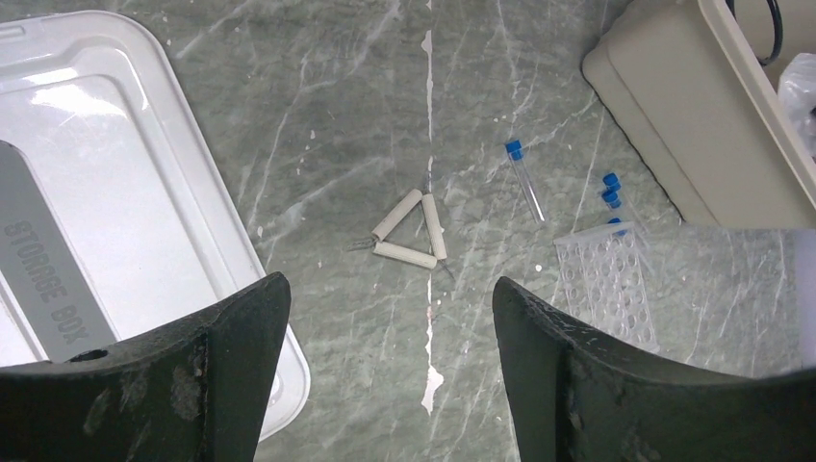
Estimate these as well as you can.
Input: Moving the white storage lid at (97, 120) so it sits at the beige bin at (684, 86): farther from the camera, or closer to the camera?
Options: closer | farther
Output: farther
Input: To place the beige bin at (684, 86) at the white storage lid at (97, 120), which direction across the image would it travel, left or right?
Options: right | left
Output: left
